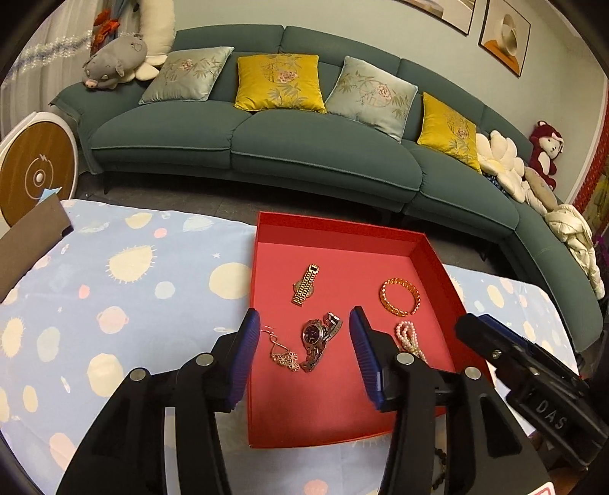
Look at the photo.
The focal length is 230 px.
Query: How far away does the gold watch at column 306, row 283 sit from the point where this was shot?
Result: approx. 10.4 inches
Query: The red tray at column 262, row 266 or the silver watch at column 318, row 340: which one is farther away from the camera?
Result: the red tray
Query: Determine whether pixel column 473, row 332 or pixel column 167, row 101 is closer to the camera.
Result: pixel column 473, row 332
Query: How far does the green sofa at column 266, row 144 lie from the point of view of this shot?
Result: approx. 27.8 inches
Query: As seen in the photo, which lies farther from the camera: pixel column 328, row 188 or pixel column 249, row 193?
Result: pixel column 249, row 193
Query: whats closer to the camera pixel column 206, row 389 or pixel column 333, row 449
Result: pixel column 206, row 389
Query: Next, the distance between the gold watch at column 306, row 283 and the green sofa at column 266, row 144.
Result: approx. 23.9 inches
